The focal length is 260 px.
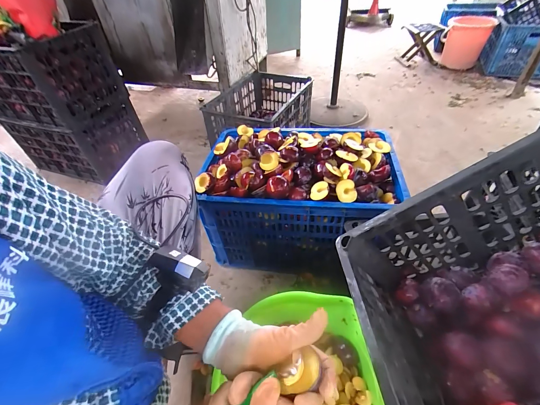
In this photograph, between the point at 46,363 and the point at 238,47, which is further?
the point at 238,47

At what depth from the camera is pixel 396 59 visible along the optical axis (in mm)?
2056

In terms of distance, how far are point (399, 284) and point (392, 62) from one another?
2096 mm

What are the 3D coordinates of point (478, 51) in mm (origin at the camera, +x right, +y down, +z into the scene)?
(1507, -1092, 1896)

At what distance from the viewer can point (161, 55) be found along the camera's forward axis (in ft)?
3.944

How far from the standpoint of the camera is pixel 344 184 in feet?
1.988

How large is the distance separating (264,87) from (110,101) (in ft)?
2.349

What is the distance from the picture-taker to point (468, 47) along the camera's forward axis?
74.43 inches

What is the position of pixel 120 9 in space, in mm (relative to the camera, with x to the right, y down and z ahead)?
(-604, -782, 1058)

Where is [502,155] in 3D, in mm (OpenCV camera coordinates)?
(304, -62, 343)

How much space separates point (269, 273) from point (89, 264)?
61.4 centimetres

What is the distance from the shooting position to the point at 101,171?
1.125 m

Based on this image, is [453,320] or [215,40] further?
[215,40]

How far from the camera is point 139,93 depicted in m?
1.848

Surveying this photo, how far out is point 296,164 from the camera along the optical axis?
0.682 meters

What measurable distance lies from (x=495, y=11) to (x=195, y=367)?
2631 millimetres

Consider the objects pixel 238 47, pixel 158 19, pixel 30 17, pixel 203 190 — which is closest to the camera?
pixel 203 190

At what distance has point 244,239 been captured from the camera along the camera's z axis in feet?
2.488

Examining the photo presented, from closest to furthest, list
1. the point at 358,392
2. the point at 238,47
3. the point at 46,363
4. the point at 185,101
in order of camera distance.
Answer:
the point at 46,363
the point at 358,392
the point at 238,47
the point at 185,101

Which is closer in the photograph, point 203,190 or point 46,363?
point 46,363

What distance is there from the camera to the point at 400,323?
1.485 ft

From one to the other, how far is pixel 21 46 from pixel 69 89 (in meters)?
0.193

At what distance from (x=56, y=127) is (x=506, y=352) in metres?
1.391
